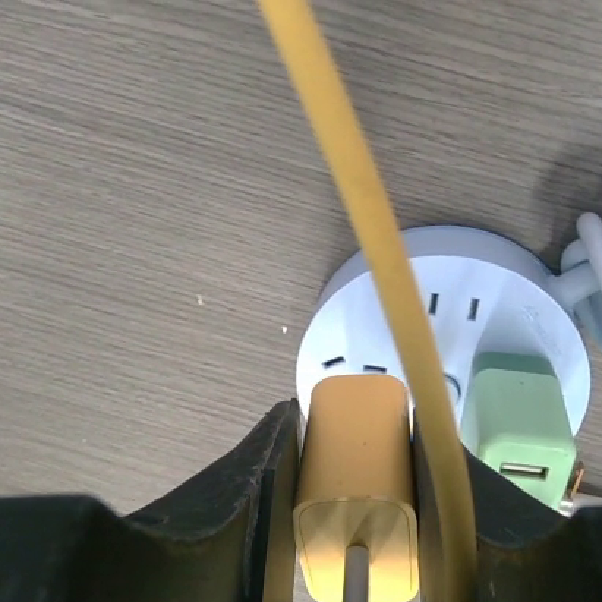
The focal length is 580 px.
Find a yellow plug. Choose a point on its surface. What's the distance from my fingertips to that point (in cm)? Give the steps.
Where the fingertips would meet: pixel (360, 420), depth ≈ 14.9 cm
Yellow plug: pixel (355, 484), depth ≈ 11.9 cm
Ahead = object depth - fingertip depth = 11.9 - 14.9 = -3.0 cm
Right of the fingertips ≈ -0.1 cm
Down from the fingertips ≈ 1.0 cm
Distance = sqrt(ahead^2 + right^2 + down^2) = sqrt((-3.0)^2 + (-0.1)^2 + 1.0^2) = 3.2 cm
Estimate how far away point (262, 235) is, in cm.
20.7
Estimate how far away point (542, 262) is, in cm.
19.7
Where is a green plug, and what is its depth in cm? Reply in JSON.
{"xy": [513, 425], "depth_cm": 15.2}
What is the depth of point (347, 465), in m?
0.123
